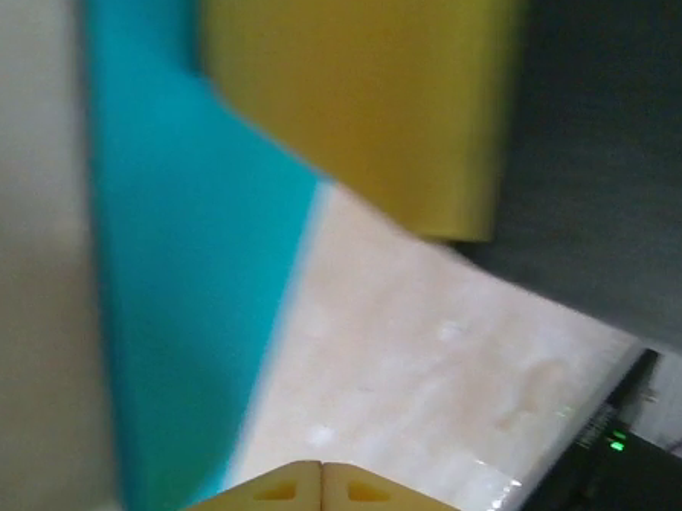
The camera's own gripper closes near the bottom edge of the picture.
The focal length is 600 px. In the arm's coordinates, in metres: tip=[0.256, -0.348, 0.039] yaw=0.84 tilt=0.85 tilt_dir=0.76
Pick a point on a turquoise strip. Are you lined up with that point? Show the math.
Turquoise strip: pixel (182, 255)
Spot straight below the gripper: (235, 431)
Offset right in the picture ≈ -0.006 m
Offset up in the picture ≈ 0.037 m
Picture right, in the arm's axes = (cos(yaw), sin(yaw)) = (cos(0.84), sin(0.84)) = (0.667, 0.745)
Picture up, in the arm's axes = (-sin(yaw), cos(yaw)) = (-0.745, 0.667)
Move = offset right · picture right + offset up · picture up = -0.006 · (0.667, 0.745) + 0.037 · (-0.745, 0.667) = (-0.032, 0.020) m
New position = tip + move = (0.256, -0.348) + (-0.032, 0.020) = (0.224, -0.328) m
Distance to move = √((-0.032)² + 0.020²) = 0.038 m
Lined up (within 0.02 m)? 0.038 ≥ 0.02, so no
